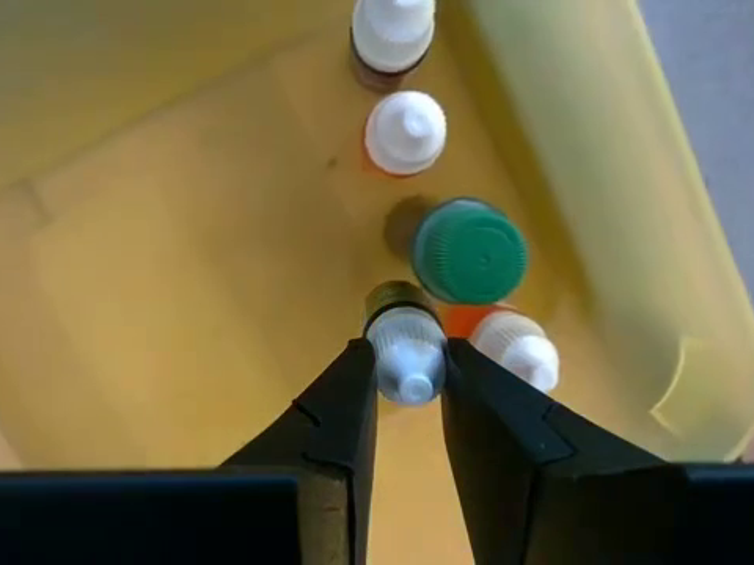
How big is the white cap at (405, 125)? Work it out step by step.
Physical size ≈ 1.8 cm
Opposite edges: (405, 91), (405, 174)
Size in pixels = 174 - 91 = 83 px
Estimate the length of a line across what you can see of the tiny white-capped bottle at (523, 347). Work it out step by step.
Physical size ≈ 2.2 cm
Opposite edges: (483, 320), (558, 371)
Size in pixels = √((558 - 483)² + (371 - 320)²) = 91 px
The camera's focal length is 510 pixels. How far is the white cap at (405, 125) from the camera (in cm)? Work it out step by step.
Depth = focal length · physical size / size in pixels = 510 · 1.8 / 83 = 11.1 cm
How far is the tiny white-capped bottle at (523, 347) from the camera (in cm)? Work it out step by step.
Depth = focal length · physical size / size in pixels = 510 · 2.2 / 91 = 12.3 cm
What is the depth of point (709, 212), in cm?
8.5
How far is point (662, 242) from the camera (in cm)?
9.4
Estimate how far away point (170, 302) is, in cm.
14.6
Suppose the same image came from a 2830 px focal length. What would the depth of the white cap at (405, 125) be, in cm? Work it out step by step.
Depth = focal length · physical size / size in pixels = 2830 · 1.8 / 83 = 61.4 cm
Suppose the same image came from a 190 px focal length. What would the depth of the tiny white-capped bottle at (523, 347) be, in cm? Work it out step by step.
Depth = focal length · physical size / size in pixels = 190 · 2.2 / 91 = 4.6 cm
